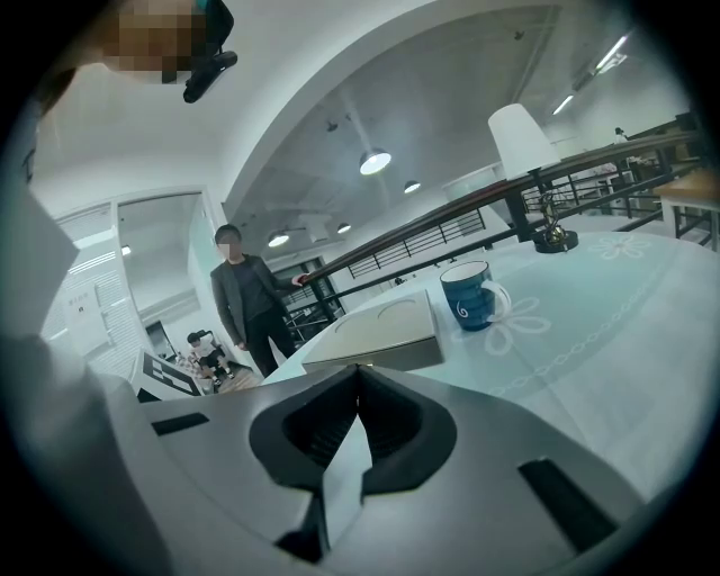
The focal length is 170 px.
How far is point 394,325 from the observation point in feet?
0.898

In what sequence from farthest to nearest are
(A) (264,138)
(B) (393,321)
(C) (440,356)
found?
(A) (264,138), (B) (393,321), (C) (440,356)

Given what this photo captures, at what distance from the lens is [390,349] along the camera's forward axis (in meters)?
0.223

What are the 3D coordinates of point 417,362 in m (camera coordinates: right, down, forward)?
(0.079, 0.108, 0.218)

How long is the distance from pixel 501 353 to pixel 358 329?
0.784 ft

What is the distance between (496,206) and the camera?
14.904 ft

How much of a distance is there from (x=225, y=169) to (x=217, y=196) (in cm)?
30.4

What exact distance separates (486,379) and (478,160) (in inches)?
265.57

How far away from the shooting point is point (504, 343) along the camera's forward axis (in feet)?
0.587

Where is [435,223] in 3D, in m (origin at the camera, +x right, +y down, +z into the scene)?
(0.362, -0.298, 0.757)

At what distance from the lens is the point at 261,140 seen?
98.5 centimetres

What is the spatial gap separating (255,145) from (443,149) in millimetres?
5594

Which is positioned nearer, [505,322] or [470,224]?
[505,322]

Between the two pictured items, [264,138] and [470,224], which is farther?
[470,224]

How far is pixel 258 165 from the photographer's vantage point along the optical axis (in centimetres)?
123.5

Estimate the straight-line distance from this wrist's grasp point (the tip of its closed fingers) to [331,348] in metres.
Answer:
0.203

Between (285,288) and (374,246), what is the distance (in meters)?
0.894

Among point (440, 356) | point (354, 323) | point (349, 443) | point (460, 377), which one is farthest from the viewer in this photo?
point (354, 323)

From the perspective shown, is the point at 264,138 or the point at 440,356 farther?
the point at 264,138

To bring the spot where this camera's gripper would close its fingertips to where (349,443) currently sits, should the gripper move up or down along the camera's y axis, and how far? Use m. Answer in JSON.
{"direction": "down", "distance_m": 0.124}

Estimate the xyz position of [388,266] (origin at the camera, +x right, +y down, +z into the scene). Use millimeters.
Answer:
(1092, -746, 6599)

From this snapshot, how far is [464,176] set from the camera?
463.8cm

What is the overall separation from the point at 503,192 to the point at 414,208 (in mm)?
5825

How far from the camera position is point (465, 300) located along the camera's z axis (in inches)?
8.54

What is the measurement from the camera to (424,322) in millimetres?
237

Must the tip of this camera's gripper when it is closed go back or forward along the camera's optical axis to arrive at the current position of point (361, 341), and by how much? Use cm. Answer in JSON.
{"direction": "forward", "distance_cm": 16.5}

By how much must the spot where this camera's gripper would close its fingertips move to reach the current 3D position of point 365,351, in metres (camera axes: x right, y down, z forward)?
(0.013, 0.044, 0.132)
